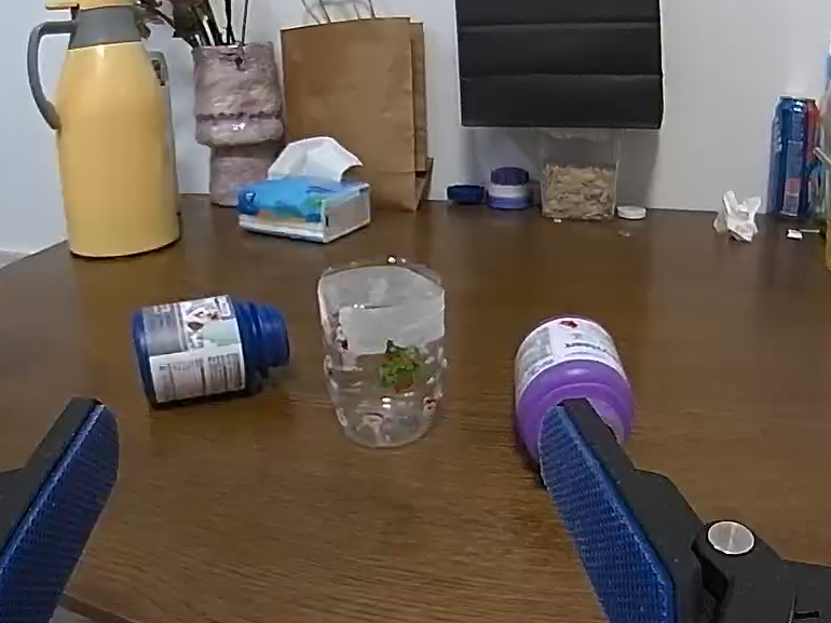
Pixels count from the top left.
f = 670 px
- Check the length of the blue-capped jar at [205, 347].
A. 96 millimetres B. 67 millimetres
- A. 96 millimetres
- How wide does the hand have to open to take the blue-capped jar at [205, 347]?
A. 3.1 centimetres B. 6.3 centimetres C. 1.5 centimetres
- B. 6.3 centimetres
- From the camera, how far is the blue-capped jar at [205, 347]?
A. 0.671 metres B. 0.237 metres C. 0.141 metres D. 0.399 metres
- D. 0.399 metres
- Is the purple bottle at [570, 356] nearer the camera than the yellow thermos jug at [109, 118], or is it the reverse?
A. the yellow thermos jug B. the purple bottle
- B. the purple bottle
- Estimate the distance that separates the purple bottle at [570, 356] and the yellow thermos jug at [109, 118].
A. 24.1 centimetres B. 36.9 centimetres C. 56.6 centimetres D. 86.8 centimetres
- C. 56.6 centimetres
